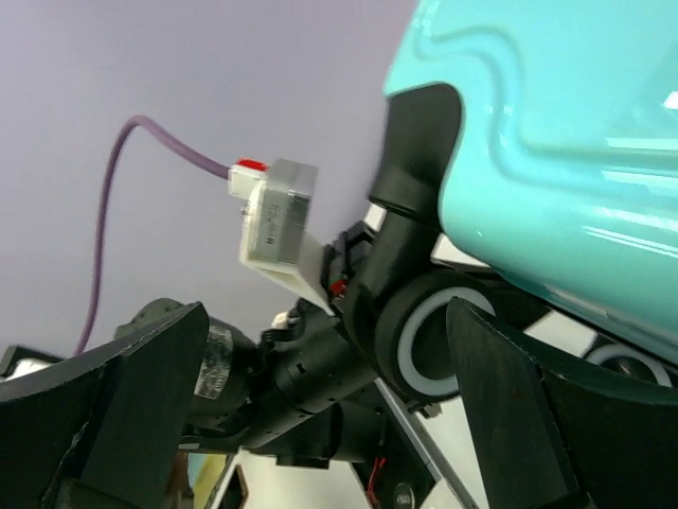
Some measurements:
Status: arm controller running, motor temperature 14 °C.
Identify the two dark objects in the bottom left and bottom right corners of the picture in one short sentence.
They are the fingers of the gripper.
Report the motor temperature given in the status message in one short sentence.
The motor temperature is 14 °C.
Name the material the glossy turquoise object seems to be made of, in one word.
Plastic
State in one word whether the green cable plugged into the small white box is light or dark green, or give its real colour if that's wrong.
Purple
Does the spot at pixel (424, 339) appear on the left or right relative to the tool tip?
right
